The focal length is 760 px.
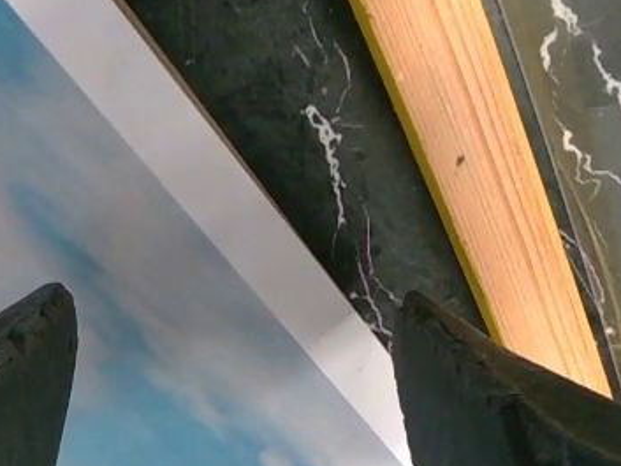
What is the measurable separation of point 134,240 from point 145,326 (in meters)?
0.02

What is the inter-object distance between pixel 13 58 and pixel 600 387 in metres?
0.15

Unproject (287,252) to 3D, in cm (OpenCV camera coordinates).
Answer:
(-0.5, 0.4, 15.6)

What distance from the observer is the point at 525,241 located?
5.86 inches

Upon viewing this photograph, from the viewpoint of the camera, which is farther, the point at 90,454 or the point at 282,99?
the point at 90,454

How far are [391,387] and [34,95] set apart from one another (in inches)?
4.00

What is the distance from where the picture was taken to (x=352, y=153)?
0.494 feet

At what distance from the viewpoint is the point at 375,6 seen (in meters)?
0.12

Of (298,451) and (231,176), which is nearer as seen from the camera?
(231,176)

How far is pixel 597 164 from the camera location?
16.0cm

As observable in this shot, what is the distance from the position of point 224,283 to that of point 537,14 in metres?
0.08

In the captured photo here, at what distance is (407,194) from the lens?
0.16 meters

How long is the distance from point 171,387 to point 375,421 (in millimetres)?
49

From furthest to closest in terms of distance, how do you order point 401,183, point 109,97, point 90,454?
point 90,454
point 401,183
point 109,97

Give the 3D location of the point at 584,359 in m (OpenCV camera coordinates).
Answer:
(0.059, 0.027, 0.172)

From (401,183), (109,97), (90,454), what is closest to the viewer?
(109,97)

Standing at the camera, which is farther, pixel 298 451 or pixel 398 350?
pixel 298 451

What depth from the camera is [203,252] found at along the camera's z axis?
0.15m

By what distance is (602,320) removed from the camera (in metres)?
0.18

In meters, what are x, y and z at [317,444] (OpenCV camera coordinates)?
(0.001, 0.050, 0.184)

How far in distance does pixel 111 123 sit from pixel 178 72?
0.01 meters

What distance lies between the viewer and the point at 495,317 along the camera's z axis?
155 mm

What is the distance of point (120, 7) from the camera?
12.7 centimetres
